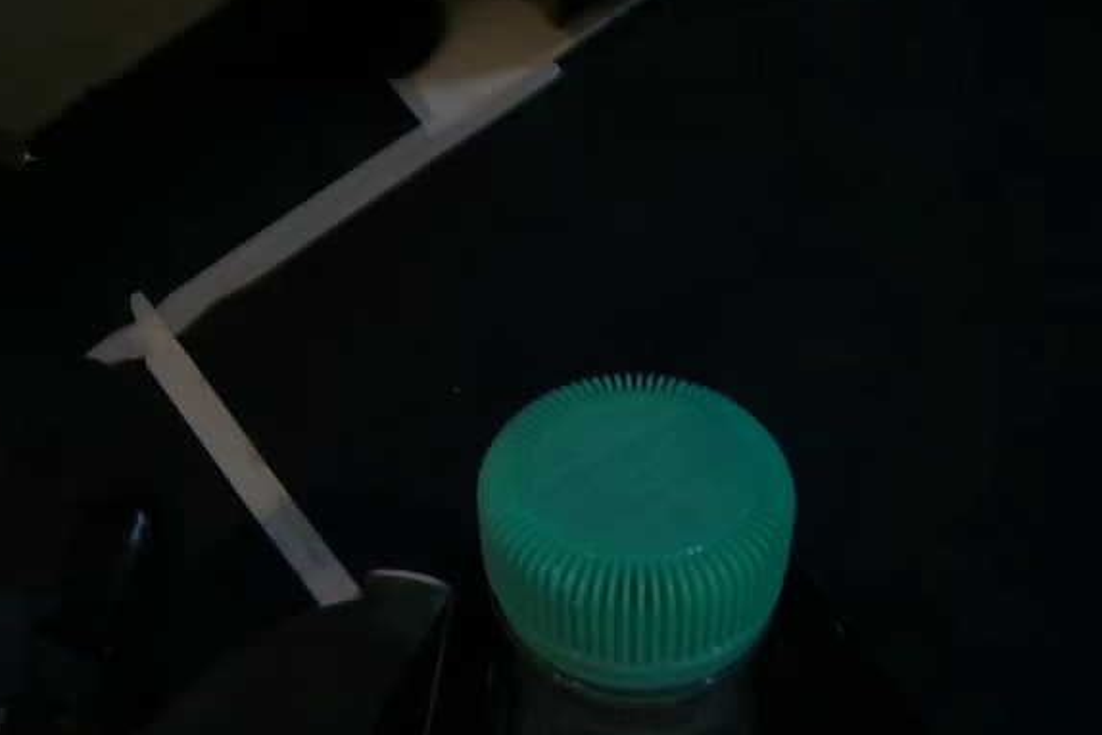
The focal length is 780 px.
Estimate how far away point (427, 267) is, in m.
0.60
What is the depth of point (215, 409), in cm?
59.4
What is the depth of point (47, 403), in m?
0.59
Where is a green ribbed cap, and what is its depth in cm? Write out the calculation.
Position in the image: (636, 497)
Endpoints: (636, 377), (636, 689)
Size in pixels = 689 - 377 = 312 px
Actual size ≈ 2.9 cm
Distance from the camera = focal length · actual size / size in pixels = 780 · 2.9 / 312 = 7.2 cm
